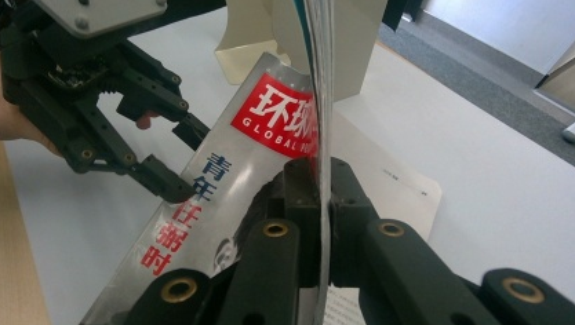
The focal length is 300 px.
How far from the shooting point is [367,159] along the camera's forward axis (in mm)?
331

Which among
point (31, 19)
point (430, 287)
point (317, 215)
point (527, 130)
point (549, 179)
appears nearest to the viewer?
point (430, 287)

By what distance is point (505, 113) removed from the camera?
135.3 cm

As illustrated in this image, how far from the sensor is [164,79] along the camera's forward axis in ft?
0.741

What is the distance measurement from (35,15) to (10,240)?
21.1 centimetres

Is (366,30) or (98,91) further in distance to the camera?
(366,30)

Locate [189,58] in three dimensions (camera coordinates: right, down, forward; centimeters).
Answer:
(-14.4, -15.3, 43.9)

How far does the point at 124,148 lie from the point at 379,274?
171 millimetres

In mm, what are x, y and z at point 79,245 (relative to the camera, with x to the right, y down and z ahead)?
(-185, 74, 263)

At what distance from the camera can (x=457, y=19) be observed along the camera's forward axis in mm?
1605

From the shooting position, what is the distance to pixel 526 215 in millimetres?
298

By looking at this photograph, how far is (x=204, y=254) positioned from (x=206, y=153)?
6.8 centimetres

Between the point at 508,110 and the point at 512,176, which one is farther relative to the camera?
the point at 508,110

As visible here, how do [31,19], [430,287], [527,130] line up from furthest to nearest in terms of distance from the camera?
[527,130] > [31,19] > [430,287]

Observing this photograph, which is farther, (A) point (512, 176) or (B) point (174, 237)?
(A) point (512, 176)

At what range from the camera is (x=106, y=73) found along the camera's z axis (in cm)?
19.4

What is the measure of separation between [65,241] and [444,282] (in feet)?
1.028

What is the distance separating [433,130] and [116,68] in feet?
1.109

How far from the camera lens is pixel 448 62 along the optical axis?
1.583m

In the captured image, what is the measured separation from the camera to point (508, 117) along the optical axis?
134.1 cm

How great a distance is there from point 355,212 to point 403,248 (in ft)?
0.053

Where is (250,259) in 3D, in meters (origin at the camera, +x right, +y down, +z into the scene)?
(-0.008, 0.021, 0.063)

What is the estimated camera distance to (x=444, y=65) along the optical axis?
5.152ft
